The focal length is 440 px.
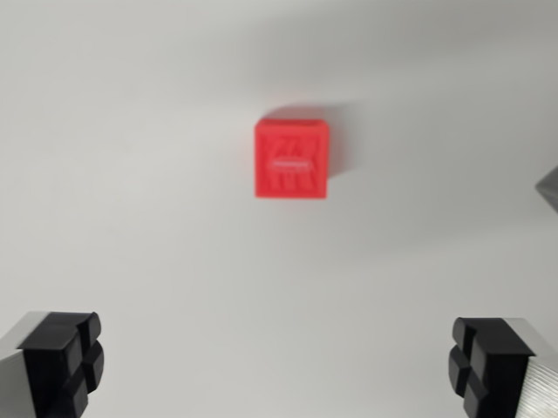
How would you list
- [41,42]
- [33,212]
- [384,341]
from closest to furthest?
[41,42]
[33,212]
[384,341]

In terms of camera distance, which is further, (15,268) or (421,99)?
(15,268)

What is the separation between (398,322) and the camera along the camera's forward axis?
1.369 ft

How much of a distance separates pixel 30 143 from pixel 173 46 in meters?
0.146

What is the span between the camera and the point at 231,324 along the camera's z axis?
1.379 feet

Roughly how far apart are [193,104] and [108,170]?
0.308 ft

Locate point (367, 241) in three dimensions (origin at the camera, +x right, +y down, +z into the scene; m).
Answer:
(0.073, 0.028, 0.394)

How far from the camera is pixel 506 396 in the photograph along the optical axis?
97mm

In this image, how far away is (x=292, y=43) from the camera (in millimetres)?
346

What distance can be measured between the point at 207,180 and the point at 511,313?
0.997ft

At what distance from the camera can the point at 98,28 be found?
346mm

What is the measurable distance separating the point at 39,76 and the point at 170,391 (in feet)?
1.026

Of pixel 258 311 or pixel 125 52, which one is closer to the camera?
pixel 125 52

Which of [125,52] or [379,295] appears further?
[379,295]

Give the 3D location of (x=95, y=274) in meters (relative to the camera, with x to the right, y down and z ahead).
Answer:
(-0.174, 0.059, 0.407)

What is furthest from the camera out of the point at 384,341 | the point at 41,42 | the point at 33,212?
the point at 384,341

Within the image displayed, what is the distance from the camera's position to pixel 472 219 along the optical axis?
386 millimetres

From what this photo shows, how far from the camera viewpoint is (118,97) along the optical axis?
1.182 ft

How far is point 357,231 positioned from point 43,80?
28.8cm

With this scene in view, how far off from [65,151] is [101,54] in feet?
0.286

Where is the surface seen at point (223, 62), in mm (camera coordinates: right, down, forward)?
(-49, -117, 351)

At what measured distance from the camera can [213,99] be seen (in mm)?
360

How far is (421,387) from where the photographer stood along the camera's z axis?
43.8 centimetres
